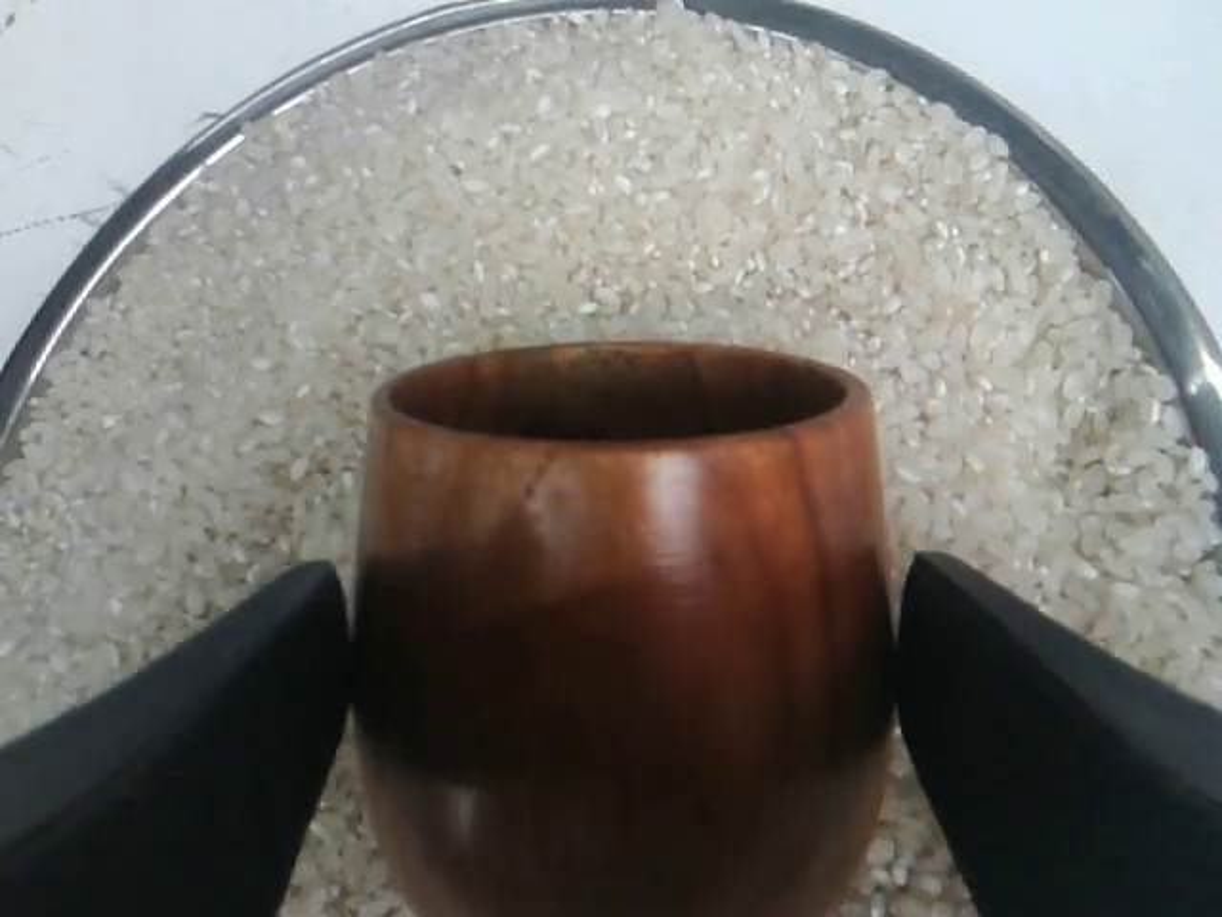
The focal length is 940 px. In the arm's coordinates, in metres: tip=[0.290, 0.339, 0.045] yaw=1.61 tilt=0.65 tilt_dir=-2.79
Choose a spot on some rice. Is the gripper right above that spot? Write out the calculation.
Rice: at (631, 191)
Where the gripper would land: (622, 685)
Gap right in the image ~ -0.005 m
Gap up in the image ~ 0.086 m
Image right, in the arm's axes = (cos(yaw), sin(yaw)) = (cos(1.61), sin(1.61)) = (-0.039, 0.999)
Image up, in the arm's axes = (-sin(yaw), cos(yaw)) = (-0.999, -0.039)
Move = gap right * image right + gap up * image up = -0.005 * (-0.039, 0.999) + 0.086 * (-0.999, -0.039) = (-0.086, -0.008) m
Goal = tip + move = (0.290, 0.339) + (-0.086, -0.008) = (0.204, 0.331) m
Length of the move = sqrt((-0.086)**2 + (-0.008)**2) = 0.086 m
Lined up (within 0.02 m)? 0.086 >= 0.02, so no
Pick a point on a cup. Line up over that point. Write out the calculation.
Cup: at (621, 575)
Where the gripper would land: (622, 685)
Gap right in the image ~ 0.006 m
Gap up in the image ~ 0.011 m
Image right, in the arm's axes = (cos(yaw), sin(yaw)) = (cos(1.61), sin(1.61)) = (-0.039, 0.999)
Image up, in the arm's axes = (-sin(yaw), cos(yaw)) = (-0.999, -0.039)
Move = gap right * image right + gap up * image up = 0.006 * (-0.039, 0.999) + 0.011 * (-0.999, -0.039) = (-0.011, 0.006) m
Goal = tip + move = (0.290, 0.339) + (-0.011, 0.006) = (0.279, 0.345) m
Length of the move = sqrt((-0.011)**2 + 0.006**2) = 0.013 m
Lined up before moving (within 0.02 m)? 0.013 < 0.02, so yes
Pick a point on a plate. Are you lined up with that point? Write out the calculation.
Plate: at (115, 230)
Where the gripper would land: (622, 685)
Gap right in the image ~ -0.117 m
Gap up in the image ~ 0.092 m
Image right, in the arm's axes = (cos(yaw), sin(yaw)) = (cos(1.61), sin(1.61)) = (-0.039, 0.999)
Image up, in the arm's axes = (-sin(yaw), cos(yaw)) = (-0.999, -0.039)
Move = gap right * image right + gap up * image up = -0.117 * (-0.039, 0.999) + 0.092 * (-0.999, -0.039) = (-0.087, -0.120) m
Goal = tip + move = (0.290, 0.339) + (-0.087, -0.120) = (0.203, 0.219) m
Length of the move = sqrt((-0.087)**2 + (-0.120)**2) = 0.148 m
Lined up (within 0.02 m)? 0.148 >= 0.02, so no
